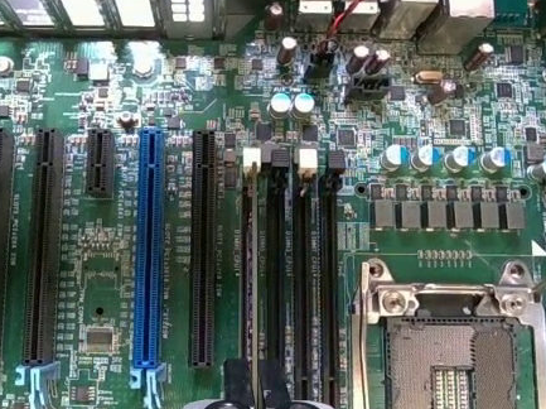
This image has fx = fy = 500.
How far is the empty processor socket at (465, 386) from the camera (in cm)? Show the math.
Physical size ≈ 4.8 cm
Opposite edges: (390, 386), (515, 386)
Apparent size = 515 - 390 = 125 px
Distance from the camera = focal length * physical size / apparent size = 500 * 4.8 / 125 = 19.2 cm
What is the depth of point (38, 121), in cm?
20.2
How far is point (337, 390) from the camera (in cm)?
18.5
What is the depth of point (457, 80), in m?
0.206
